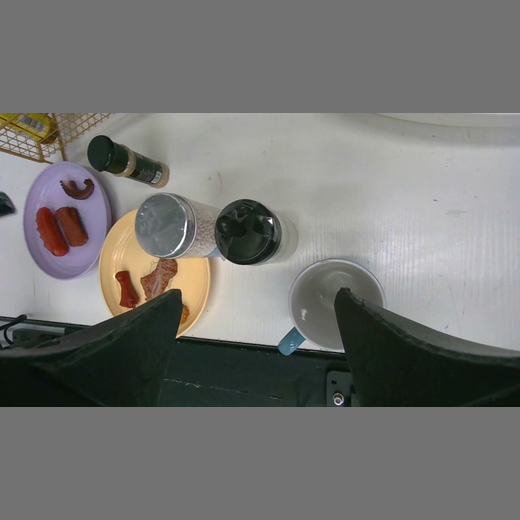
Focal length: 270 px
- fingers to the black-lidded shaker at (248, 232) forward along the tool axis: 9.3 cm
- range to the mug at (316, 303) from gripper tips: 13.0 cm
